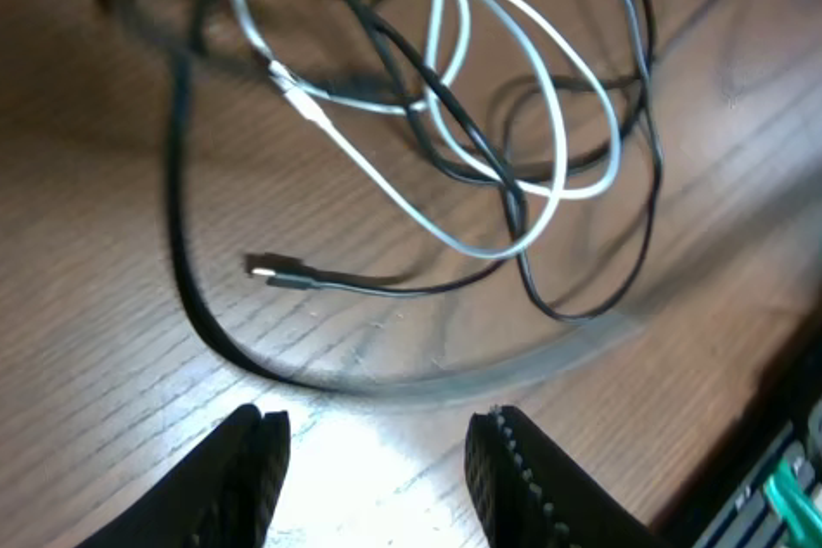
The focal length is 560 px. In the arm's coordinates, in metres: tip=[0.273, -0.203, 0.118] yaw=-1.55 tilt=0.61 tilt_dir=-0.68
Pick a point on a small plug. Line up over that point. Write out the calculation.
Small plug: at (274, 270)
Spot straight below the gripper: (235, 327)
Error right in the picture ≈ 0.014 m
Error up in the picture ≈ 0.021 m
Picture right, in the arm's axes = (cos(yaw), sin(yaw)) = (cos(-1.55), sin(-1.55)) = (0.021, -1.000)
Picture up, in the arm's axes = (-sin(yaw), cos(yaw)) = (1.000, 0.021)
Move = error right * picture right + error up * picture up = 0.014 * (0.021, -1.000) + 0.021 * (1.000, 0.021) = (0.021, -0.014) m
Target = tip + move = (0.273, -0.203) + (0.021, -0.014) = (0.294, -0.217) m
Length of the move = sqrt(0.021^2 + (-0.014)^2) = 0.025 m
Lined up to begin with (within 0.02 m)? 0.025 >= 0.02, so no
